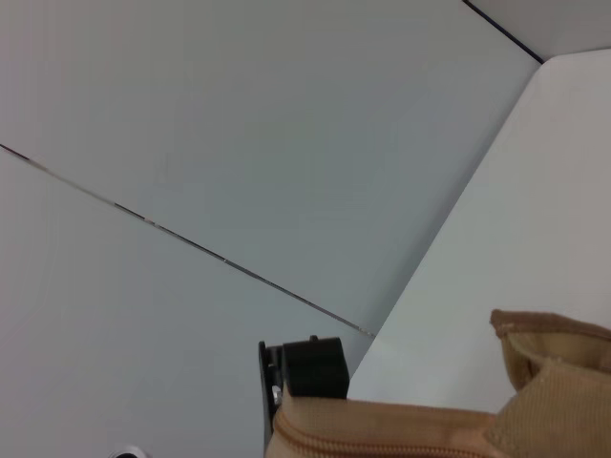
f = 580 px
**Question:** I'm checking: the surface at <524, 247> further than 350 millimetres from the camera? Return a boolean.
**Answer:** true

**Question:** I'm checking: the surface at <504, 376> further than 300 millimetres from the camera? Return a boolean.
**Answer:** true

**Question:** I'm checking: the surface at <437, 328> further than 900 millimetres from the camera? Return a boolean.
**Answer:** false

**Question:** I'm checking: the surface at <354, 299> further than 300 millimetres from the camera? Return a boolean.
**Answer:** true

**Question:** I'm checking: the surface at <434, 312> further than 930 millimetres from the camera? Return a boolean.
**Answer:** false

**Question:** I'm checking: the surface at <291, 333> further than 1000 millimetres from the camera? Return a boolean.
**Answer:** false

